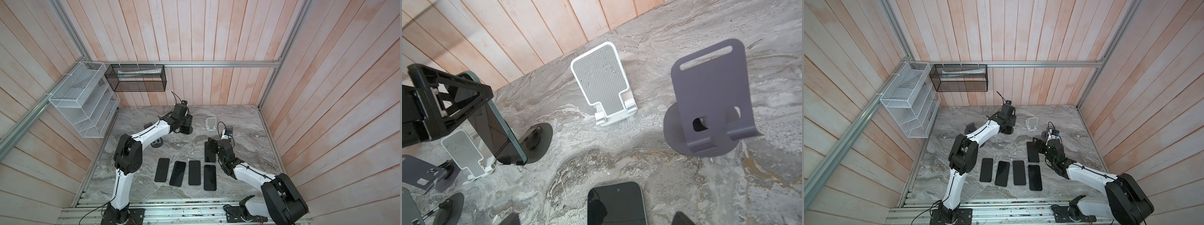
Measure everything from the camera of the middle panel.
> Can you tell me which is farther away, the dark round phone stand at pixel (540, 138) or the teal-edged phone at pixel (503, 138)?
dark round phone stand
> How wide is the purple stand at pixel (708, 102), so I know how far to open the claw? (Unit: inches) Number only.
3.9
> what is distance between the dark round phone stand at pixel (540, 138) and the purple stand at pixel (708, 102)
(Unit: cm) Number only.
27.8
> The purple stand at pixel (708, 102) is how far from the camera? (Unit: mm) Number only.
155
